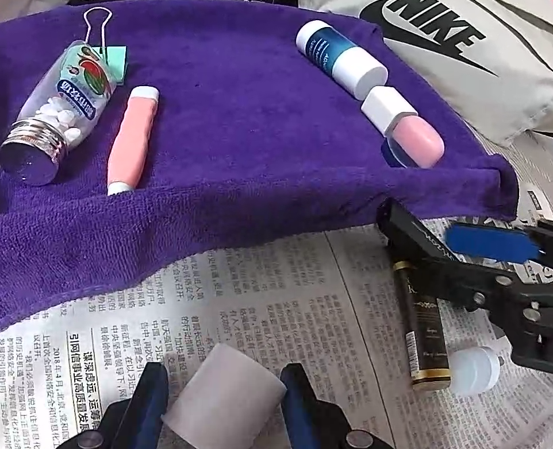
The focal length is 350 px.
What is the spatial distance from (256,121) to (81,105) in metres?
0.10

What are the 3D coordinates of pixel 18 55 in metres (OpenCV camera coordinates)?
(-0.171, -0.130, 0.179)

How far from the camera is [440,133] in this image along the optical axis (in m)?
0.25

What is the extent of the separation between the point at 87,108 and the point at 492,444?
267 millimetres

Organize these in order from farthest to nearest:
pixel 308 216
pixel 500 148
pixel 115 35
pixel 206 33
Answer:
1. pixel 500 148
2. pixel 206 33
3. pixel 115 35
4. pixel 308 216

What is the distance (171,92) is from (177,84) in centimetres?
1.0

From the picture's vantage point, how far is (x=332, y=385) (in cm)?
13.1

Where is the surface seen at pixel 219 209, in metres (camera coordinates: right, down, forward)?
(-0.021, -0.006, 0.130)

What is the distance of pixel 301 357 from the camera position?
13.5 centimetres

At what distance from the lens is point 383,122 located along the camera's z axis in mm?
232

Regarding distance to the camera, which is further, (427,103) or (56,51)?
(427,103)

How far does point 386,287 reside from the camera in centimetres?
16.8

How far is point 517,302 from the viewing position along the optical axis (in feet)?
0.37

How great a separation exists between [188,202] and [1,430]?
110 millimetres

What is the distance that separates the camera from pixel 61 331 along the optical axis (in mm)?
111

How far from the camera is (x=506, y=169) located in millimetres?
212

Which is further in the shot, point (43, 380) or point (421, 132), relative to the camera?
point (421, 132)

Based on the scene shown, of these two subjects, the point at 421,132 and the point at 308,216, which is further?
the point at 421,132

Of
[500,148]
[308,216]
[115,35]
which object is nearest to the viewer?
[308,216]

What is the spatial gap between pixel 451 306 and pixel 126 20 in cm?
29.0

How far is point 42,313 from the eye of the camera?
0.11 m

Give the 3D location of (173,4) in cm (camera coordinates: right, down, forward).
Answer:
(-7.1, -17.7, 23.0)

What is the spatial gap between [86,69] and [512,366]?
0.955ft
